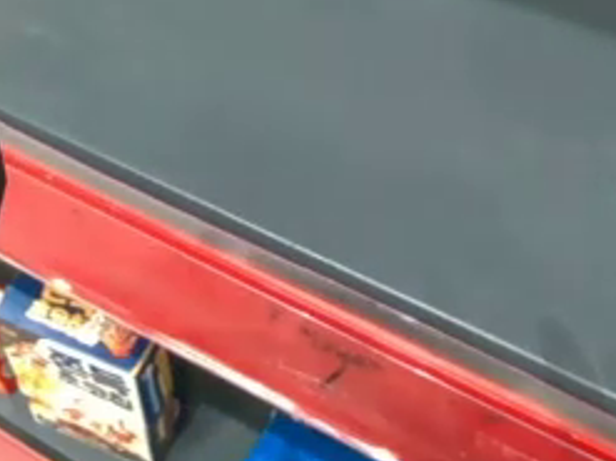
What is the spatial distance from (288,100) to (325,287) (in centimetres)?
7.9

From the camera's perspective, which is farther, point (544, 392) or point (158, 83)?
point (158, 83)

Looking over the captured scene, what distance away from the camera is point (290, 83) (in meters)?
0.306

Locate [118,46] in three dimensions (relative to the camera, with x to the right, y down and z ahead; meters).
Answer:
(-0.074, -0.071, 0.309)

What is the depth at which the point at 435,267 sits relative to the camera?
267mm

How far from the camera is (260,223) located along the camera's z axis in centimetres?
26.9

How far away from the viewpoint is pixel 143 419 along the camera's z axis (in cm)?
55.7

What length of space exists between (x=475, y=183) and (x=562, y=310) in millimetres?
53

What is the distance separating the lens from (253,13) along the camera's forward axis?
0.328 m

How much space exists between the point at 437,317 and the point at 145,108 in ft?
0.416

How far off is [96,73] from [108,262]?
72mm

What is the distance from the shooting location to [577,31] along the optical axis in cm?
33.8

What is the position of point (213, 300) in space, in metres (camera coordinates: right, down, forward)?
(-0.033, 0.023, 0.276)

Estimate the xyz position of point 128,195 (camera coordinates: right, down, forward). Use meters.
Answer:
(-0.061, -0.012, 0.273)

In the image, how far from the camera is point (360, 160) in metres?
0.289

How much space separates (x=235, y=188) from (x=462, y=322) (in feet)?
0.281

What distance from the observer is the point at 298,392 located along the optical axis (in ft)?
0.912

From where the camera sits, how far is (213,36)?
0.318 metres

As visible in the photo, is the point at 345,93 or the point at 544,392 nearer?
the point at 544,392

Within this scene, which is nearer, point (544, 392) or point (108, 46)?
point (544, 392)

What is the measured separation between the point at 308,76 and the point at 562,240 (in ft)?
0.360
